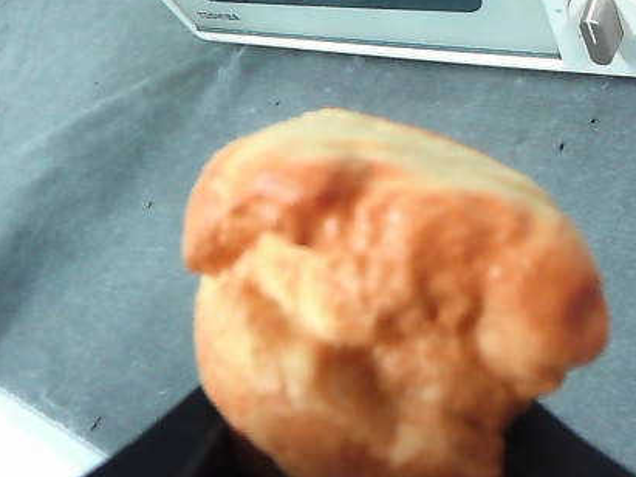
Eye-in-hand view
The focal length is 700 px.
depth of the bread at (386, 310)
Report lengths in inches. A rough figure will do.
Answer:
3 inches
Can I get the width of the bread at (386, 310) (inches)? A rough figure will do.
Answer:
2 inches
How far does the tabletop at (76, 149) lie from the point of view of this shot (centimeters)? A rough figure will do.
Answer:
60 centimeters
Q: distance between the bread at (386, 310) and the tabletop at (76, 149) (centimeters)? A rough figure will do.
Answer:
58 centimeters
